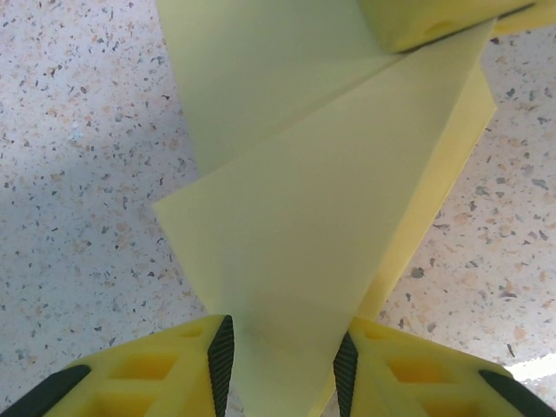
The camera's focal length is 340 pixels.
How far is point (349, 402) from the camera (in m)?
0.074
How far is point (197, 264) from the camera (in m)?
0.119
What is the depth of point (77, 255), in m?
0.133
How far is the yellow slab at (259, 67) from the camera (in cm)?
12.1
